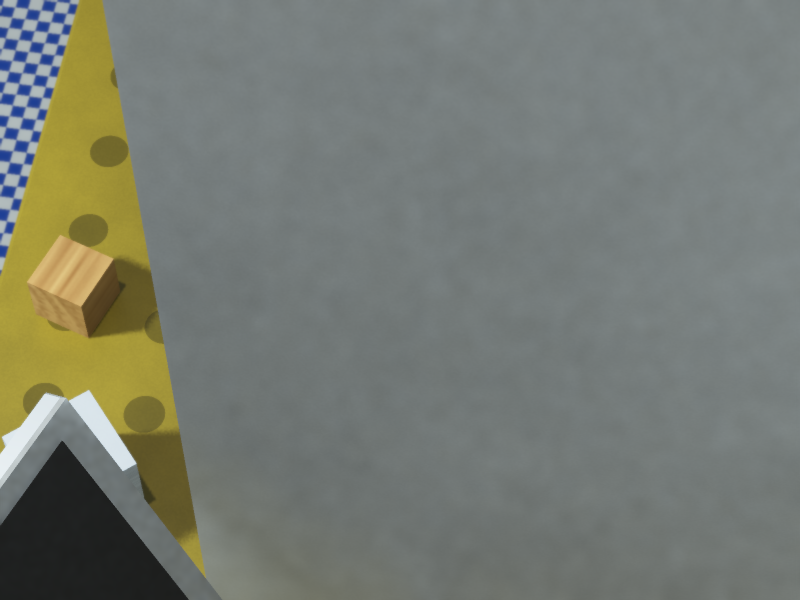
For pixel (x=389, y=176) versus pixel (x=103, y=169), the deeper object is pixel (x=103, y=169).
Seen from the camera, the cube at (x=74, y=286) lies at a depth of 76.7cm.
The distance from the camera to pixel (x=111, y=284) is 78.2cm.
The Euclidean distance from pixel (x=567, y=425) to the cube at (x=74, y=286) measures 27.2cm.
